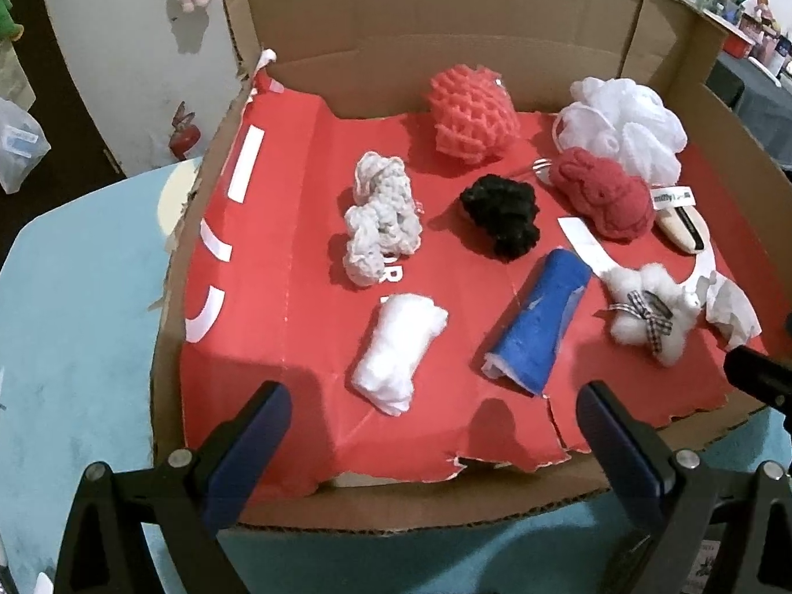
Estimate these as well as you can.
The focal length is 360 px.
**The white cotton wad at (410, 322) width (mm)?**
21

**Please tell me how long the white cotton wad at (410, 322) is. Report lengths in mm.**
49

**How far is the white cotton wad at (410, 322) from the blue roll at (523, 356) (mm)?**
49

